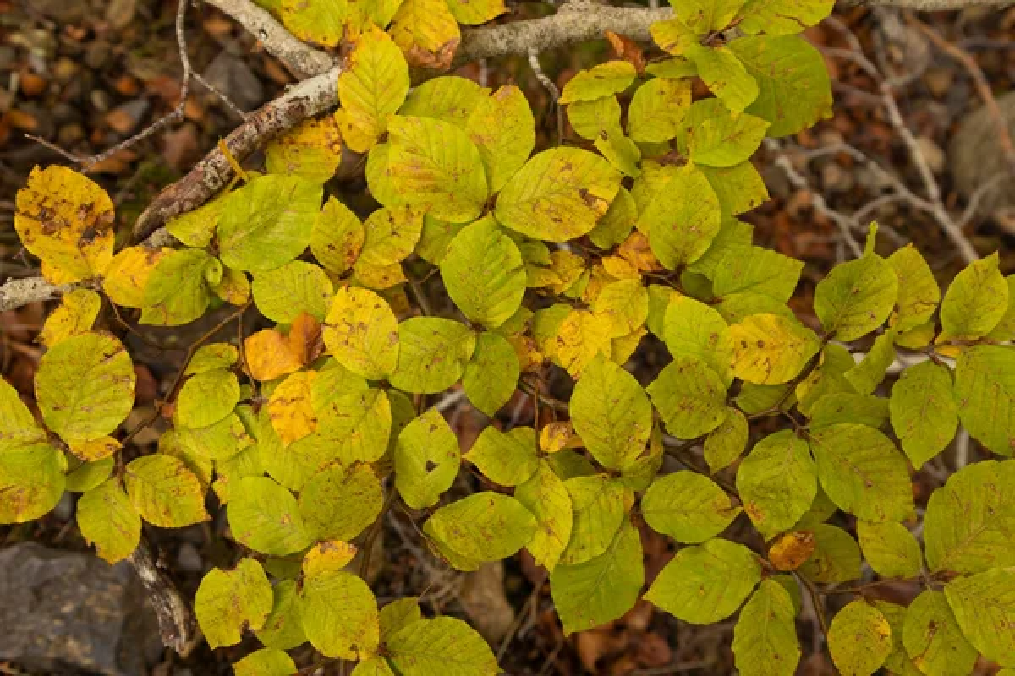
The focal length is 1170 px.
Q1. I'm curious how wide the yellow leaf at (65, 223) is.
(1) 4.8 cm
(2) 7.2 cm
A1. (1) 4.8 cm

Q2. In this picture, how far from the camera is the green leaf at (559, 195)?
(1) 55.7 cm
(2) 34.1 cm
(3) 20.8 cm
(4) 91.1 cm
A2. (1) 55.7 cm

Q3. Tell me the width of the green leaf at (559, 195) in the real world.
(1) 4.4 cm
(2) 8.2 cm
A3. (1) 4.4 cm

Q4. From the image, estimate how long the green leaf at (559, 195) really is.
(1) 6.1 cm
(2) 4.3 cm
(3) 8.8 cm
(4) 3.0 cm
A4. (1) 6.1 cm

